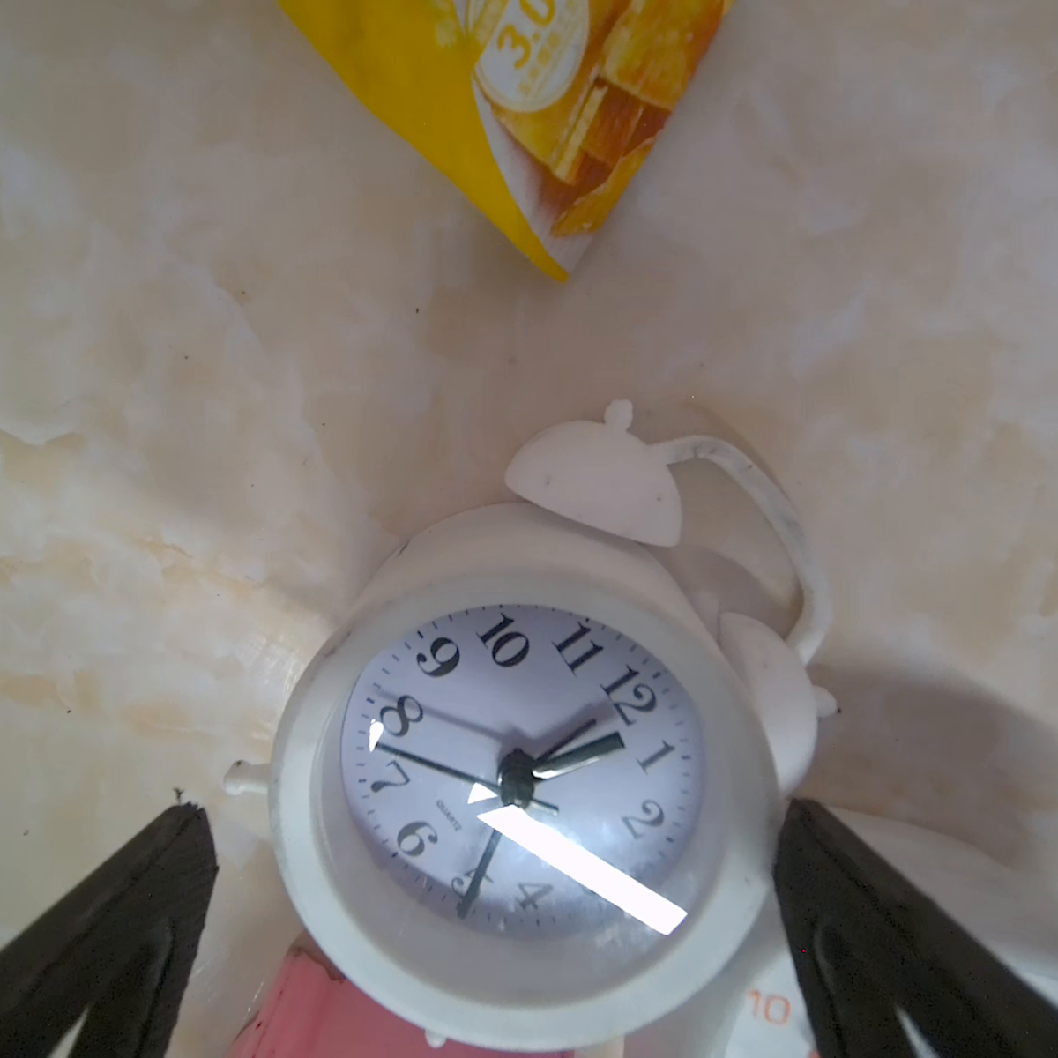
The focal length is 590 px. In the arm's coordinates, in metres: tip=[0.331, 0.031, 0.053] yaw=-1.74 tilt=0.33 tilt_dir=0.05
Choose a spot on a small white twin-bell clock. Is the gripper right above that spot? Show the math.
Small white twin-bell clock: at (524, 787)
Where the gripper would land: (488, 794)
Gap right in the image ≈ 0.007 m
Gap up in the image ≈ 0.002 m
Image right, in the arm's axes = (cos(yaw), sin(yaw)) = (cos(-1.74), sin(-1.74)) = (-0.168, -0.986)
Image up, in the arm's axes = (-sin(yaw), cos(yaw)) = (0.986, -0.168)
Move = gap right × image right + gap up × image up = 0.007 × (-0.168, -0.986) + 0.002 × (0.986, -0.168) = (0.001, -0.007) m
New position = tip + move = (0.331, 0.031) + (0.001, -0.007) = (0.332, 0.024) m
Length of the move = √(0.001² + (-0.007)²) = 0.007 m
Lined up (within 0.02 m)? 0.007 < 0.02, so yes
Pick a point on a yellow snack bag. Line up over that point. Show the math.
Yellow snack bag: at (546, 118)
Where the gripper would land: (488, 794)
Gap right in the image ≈ 0.010 m
Gap up in the image ≈ 0.108 m
Image right, in the arm's axes = (cos(yaw), sin(yaw)) = (cos(-1.74), sin(-1.74)) = (-0.168, -0.986)
Image up, in the arm's axes = (-sin(yaw), cos(yaw)) = (0.986, -0.168)
Move = gap right × image right + gap up × image up = 0.010 × (-0.168, -0.986) + 0.108 × (0.986, -0.168) = (0.105, -0.028) m
New position = tip + move = (0.331, 0.031) + (0.105, -0.028) = (0.436, 0.003) m
Length of the move = √(0.105² + (-0.028)²) = 0.109 m
Lined up before the move (within 0.02 m)? 0.109 ≥ 0.02, so no
